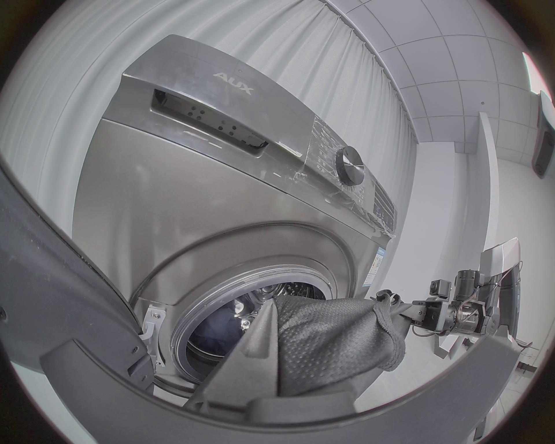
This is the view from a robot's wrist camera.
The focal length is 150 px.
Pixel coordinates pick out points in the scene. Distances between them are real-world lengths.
distance pixel (262, 153) to pixel (404, 297): 268.5cm
distance from camera to pixel (161, 179): 10.9cm
lens-to-pixel (286, 243) distance: 20.1cm
range to pixel (347, 133): 90.0cm
